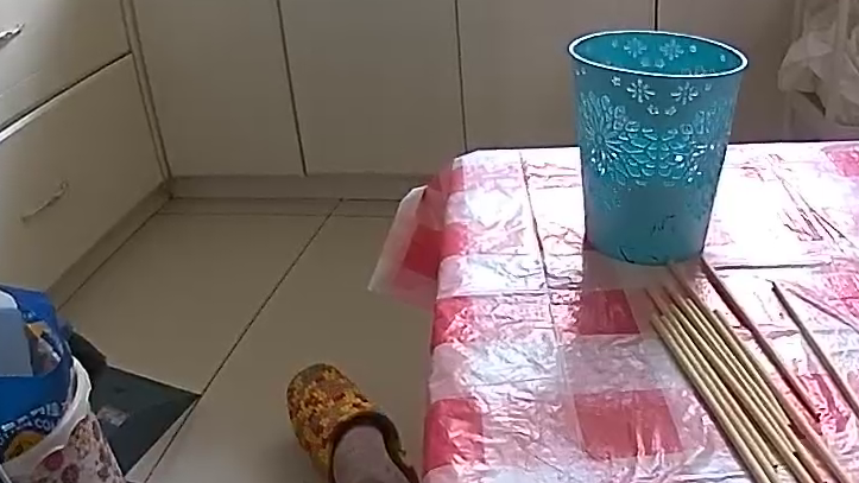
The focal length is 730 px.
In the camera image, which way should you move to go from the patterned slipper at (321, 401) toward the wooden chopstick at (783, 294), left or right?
Right.

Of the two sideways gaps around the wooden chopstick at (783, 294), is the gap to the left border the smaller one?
No.

